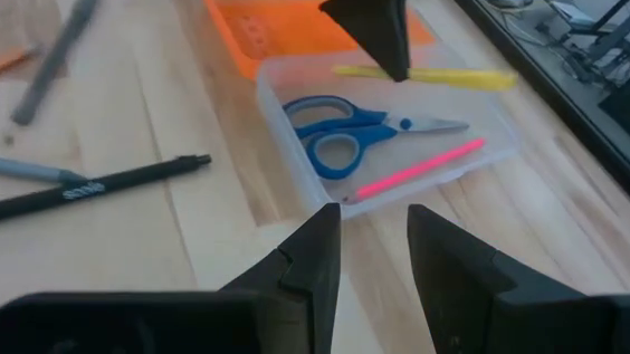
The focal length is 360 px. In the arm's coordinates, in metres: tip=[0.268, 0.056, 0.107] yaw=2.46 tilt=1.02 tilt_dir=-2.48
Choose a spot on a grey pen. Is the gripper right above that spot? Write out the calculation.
Grey pen: pixel (22, 115)
Where the gripper would land: (280, 311)
Gap right in the image ≈ -0.173 m
Gap up in the image ≈ 0.103 m
Image right, in the arm's axes = (cos(yaw), sin(yaw)) = (cos(2.46), sin(2.46)) = (-0.777, 0.630)
Image up, in the arm's axes = (-sin(yaw), cos(yaw)) = (-0.630, -0.777)
Move = gap right * image right + gap up * image up = -0.173 * (-0.777, 0.630) + 0.103 * (-0.630, -0.777) = (0.070, -0.189) m
Target = tip + move = (0.268, 0.056) + (0.070, -0.189) = (0.338, -0.133) m
Distance to move = sqrt(0.070^2 + (-0.189)^2) = 0.202 m
Lined up (within 0.02 m)? 0.202 >= 0.02, so no
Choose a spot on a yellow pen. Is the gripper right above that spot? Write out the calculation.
Yellow pen: pixel (487, 80)
Where the gripper would land: (280, 311)
Gap right in the image ≈ 0.114 m
Gap up in the image ≈ 0.144 m
Image right, in the arm's axes = (cos(yaw), sin(yaw)) = (cos(2.46), sin(2.46)) = (-0.777, 0.630)
Image up, in the arm's axes = (-sin(yaw), cos(yaw)) = (-0.630, -0.777)
Move = gap right * image right + gap up * image up = 0.114 * (-0.777, 0.630) + 0.144 * (-0.630, -0.777) = (-0.179, -0.040) m
Target = tip + move = (0.268, 0.056) + (-0.179, -0.040) = (0.089, 0.016) m
Distance to move = sqrt((-0.179)^2 + (-0.040)^2) = 0.183 m
Lined up (within 0.02 m)? 0.183 >= 0.02, so no
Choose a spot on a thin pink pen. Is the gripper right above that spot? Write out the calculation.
Thin pink pen: pixel (410, 173)
Where the gripper would land: (280, 311)
Gap right in the image ≈ 0.098 m
Gap up in the image ≈ 0.117 m
Image right, in the arm's axes = (cos(yaw), sin(yaw)) = (cos(2.46), sin(2.46)) = (-0.777, 0.630)
Image up, in the arm's axes = (-sin(yaw), cos(yaw)) = (-0.630, -0.777)
Move = gap right * image right + gap up * image up = 0.098 * (-0.777, 0.630) + 0.117 * (-0.630, -0.777) = (-0.150, -0.029) m
Target = tip + move = (0.268, 0.056) + (-0.150, -0.029) = (0.118, 0.027) m
Distance to move = sqrt((-0.150)^2 + (-0.029)^2) = 0.153 m
Lined up (within 0.02 m)? 0.153 >= 0.02, so no
